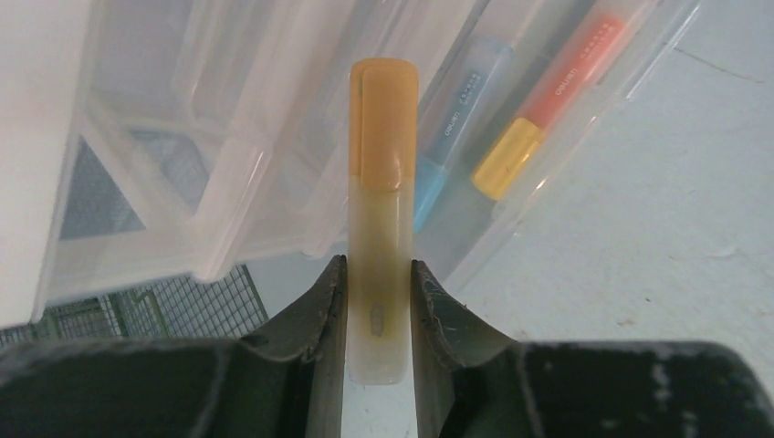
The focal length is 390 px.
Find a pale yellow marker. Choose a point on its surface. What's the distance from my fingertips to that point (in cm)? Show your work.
Where the fingertips would meet: pixel (384, 267), depth ≈ 14.9 cm
Pale yellow marker: pixel (382, 78), depth ≈ 12.3 cm
Ahead = object depth - fingertip depth = 12.3 - 14.9 = -2.6 cm
Right of the fingertips ≈ 0.0 cm
Down from the fingertips ≈ -6.3 cm
Total distance = sqrt(ahead^2 + right^2 + down^2) = sqrt((-2.6)^2 + 0.0^2 + (-6.3)^2) = 6.8 cm
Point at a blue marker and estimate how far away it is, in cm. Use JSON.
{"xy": [458, 102], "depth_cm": 22.2}
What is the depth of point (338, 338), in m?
0.08
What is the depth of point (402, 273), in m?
0.13
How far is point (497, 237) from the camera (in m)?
0.24
